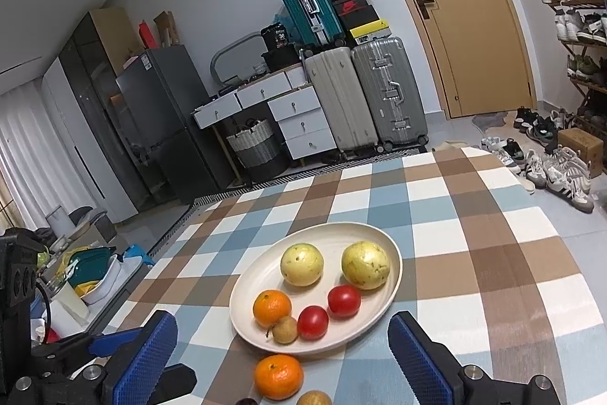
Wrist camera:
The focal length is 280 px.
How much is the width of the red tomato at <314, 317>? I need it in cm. approximately 2.9 centimetres
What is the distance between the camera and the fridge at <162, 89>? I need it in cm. approximately 199.8 centimetres
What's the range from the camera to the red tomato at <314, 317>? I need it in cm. approximately 24.8 centimetres
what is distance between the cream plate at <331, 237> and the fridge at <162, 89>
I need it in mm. approximately 2354 millimetres
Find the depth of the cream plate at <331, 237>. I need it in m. approximately 0.370 metres
